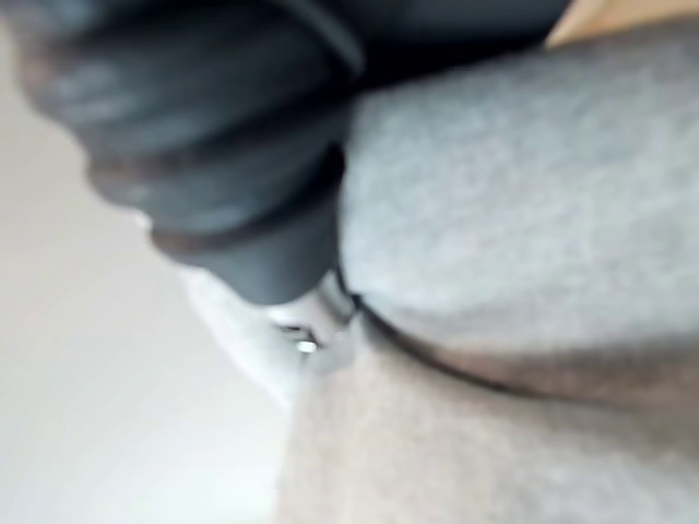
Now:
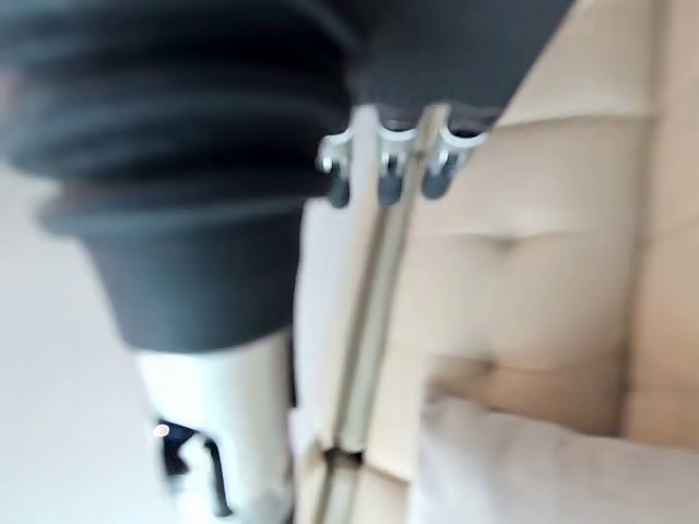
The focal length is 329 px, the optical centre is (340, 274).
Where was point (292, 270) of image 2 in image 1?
on the gripper
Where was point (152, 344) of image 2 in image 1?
moved
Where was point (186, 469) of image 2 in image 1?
moved
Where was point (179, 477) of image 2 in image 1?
moved
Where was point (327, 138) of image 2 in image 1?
moved
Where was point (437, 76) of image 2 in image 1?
moved
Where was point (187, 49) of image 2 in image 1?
on the gripper
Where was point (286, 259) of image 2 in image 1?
on the gripper
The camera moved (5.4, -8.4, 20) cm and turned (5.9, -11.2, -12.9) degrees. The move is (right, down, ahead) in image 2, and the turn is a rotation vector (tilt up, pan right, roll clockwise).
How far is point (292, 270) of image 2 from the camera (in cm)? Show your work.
Match in image 1: it moves with the camera, so can't triangulate
Estimated depth: about 8.9 cm
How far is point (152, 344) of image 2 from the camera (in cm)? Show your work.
Match in image 1: it moved, so can't triangulate
Estimated depth: about 7.9 cm
